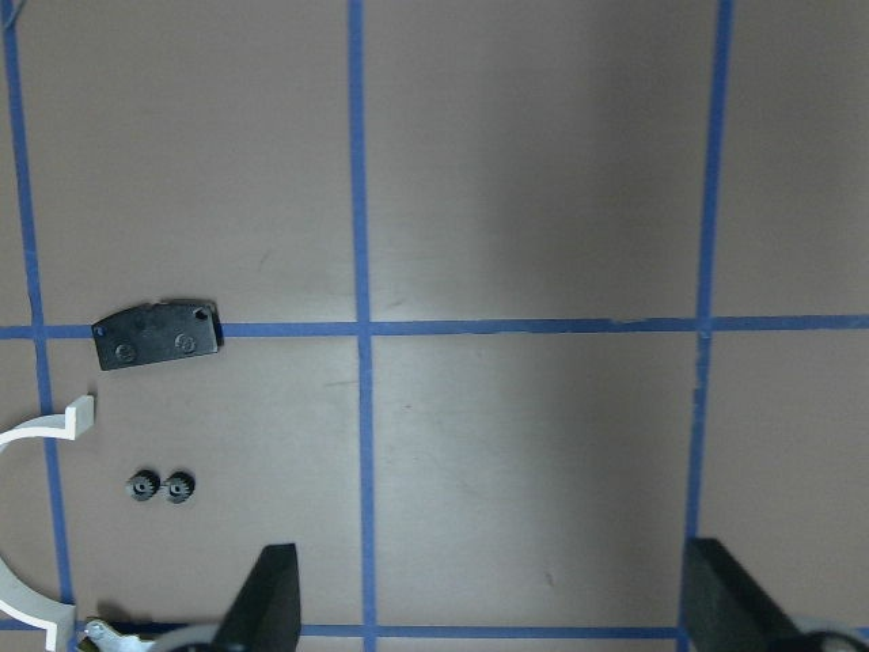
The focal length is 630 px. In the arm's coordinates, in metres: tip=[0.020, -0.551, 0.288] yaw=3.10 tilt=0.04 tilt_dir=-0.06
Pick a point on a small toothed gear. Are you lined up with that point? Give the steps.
Small toothed gear: pixel (143, 485)
Spot straight below the gripper: (474, 361)
Error right in the image: about -0.251 m
Error up in the image: about -0.091 m
Image right, in the arm's axes = (cos(yaw), sin(yaw)) = (cos(3.10), sin(3.10)) = (-0.999, 0.042)
Image up, in the arm's axes = (-sin(yaw), cos(yaw)) = (-0.042, -0.999)
Move = error right * image right + error up * image up = -0.251 * (-0.999, 0.042) + (-0.091) * (-0.042, -0.999) = (0.255, 0.080) m
New position = tip + move = (0.020, -0.551) + (0.255, 0.080) = (0.275, -0.471) m
Length of the move = sqrt(0.255^2 + 0.080^2) = 0.267 m
Lined up (within 0.02 m)? 0.267 >= 0.02, so no
